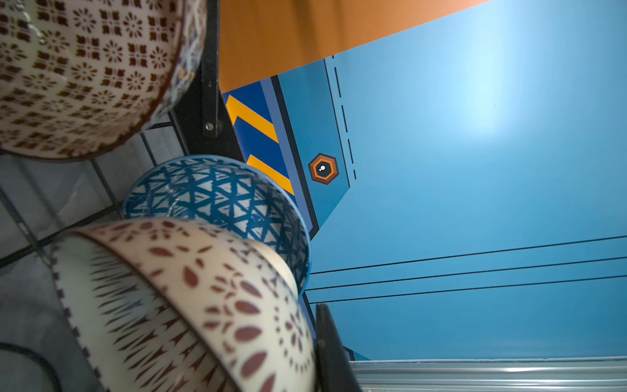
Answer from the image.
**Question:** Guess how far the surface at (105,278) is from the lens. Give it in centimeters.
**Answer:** approx. 9.0 cm

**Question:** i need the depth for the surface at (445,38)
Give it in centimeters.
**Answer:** approx. 25.3 cm

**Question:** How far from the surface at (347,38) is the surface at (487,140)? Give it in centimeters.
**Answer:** approx. 21.9 cm

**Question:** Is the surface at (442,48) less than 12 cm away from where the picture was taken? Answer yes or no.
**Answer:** no

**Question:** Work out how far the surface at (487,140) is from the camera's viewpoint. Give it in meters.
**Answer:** approx. 0.288 m

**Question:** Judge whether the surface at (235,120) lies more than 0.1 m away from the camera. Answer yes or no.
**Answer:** yes

